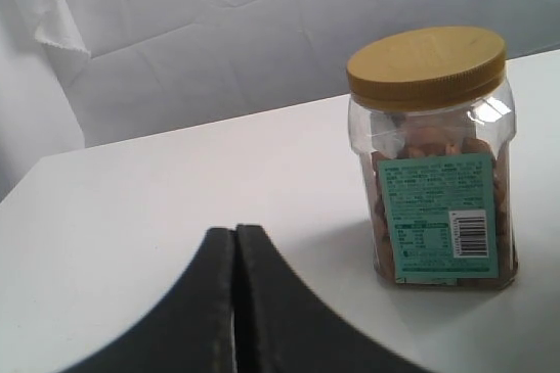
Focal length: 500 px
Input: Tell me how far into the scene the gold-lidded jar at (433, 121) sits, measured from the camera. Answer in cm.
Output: Approximately 27.0 cm
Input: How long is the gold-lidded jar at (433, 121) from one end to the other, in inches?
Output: Approximately 6.6 in
